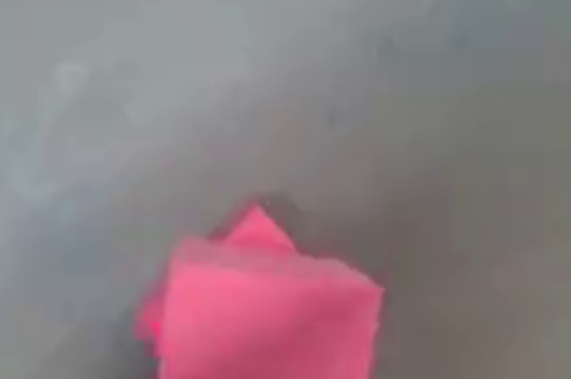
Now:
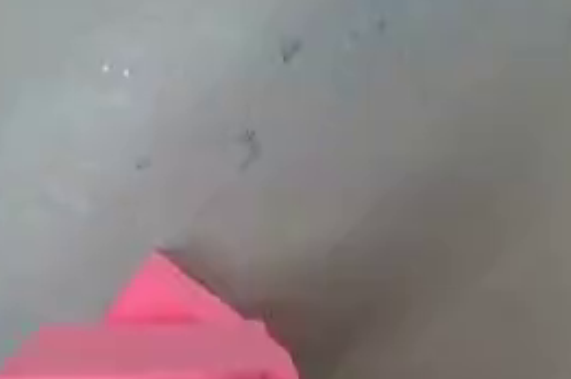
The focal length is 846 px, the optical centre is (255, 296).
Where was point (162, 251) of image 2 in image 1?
[258, 196]
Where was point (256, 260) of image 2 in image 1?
[328, 215]
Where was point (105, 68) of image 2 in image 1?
[235, 38]
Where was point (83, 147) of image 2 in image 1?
[206, 99]
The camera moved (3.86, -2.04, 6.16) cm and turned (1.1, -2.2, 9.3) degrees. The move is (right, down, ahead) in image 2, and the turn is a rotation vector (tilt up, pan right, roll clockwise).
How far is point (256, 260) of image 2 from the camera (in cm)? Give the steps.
Same point in image 1: (328, 215)
Lens distortion: small
With the camera's turn undone = (328, 215) rotated by (-1.1, 2.2, -9.3) degrees = (348, 218)
Shift in x = 348 - 256 = 92 px
Pixels from centre = 348 - 255 = 93 px
Depth = (focal length * move right - pixels from centre * move ahead) / shift = (846 * 3.86 - 93 * 6.16) / 92 = (3265.56 - 572.88) / 92 = 2692.68 / 92 = 29.3 cm
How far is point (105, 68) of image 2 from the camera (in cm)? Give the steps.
Same point in image 1: (235, 38)
Lens distortion: small
With the camera's turn undone = (235, 38) rotated by (-1.1, 2.2, -9.3) degrees = (228, 60)
Shift in x = 228 - 105 = 123 px
Pixels from centre = 228 - 255 = -27 px
Depth = (focal length * move right - pixels from centre * move ahead) / shift = (846 * 3.86 - (-27) * 6.16) / 123 = (3265.56 - (-166.32)) / 123 = 3431.88 / 123 = 27.9 cm
